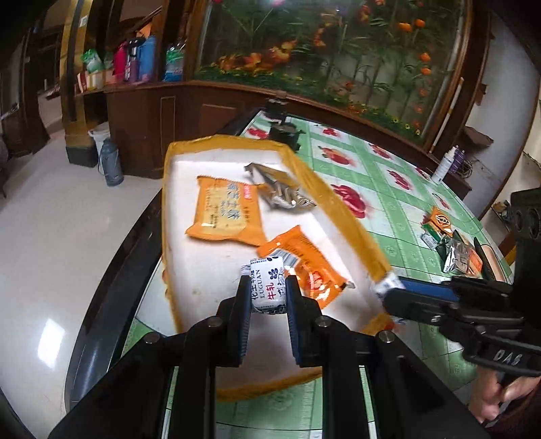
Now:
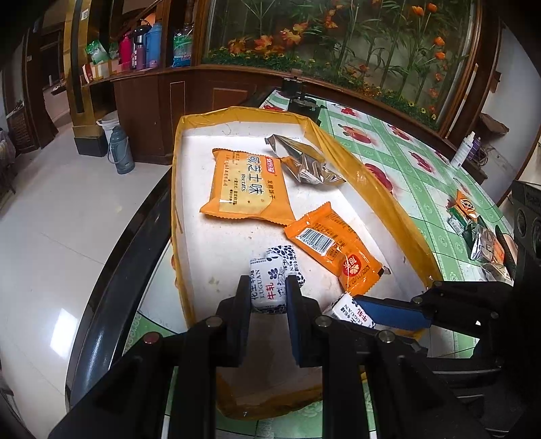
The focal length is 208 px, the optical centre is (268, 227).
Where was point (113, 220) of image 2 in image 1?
[102, 232]
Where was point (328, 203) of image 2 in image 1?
[298, 226]
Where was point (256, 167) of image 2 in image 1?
[234, 194]
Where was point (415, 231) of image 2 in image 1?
[378, 250]
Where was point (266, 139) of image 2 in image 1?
[245, 167]
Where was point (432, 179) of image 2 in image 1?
[409, 196]
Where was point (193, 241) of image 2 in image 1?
[180, 259]
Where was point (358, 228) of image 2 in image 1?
[326, 248]
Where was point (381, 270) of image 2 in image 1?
[344, 285]
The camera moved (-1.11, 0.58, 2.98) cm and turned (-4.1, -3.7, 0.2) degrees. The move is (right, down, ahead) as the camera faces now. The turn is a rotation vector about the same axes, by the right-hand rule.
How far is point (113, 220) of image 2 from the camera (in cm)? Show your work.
In image 1: (102, 232)
Lens distortion: too large to triangulate
Estimated depth ≈ 101.7 cm
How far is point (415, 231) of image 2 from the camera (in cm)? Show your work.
In image 1: (378, 250)
Lens distortion: too large to triangulate
Estimated depth ≈ 15.5 cm
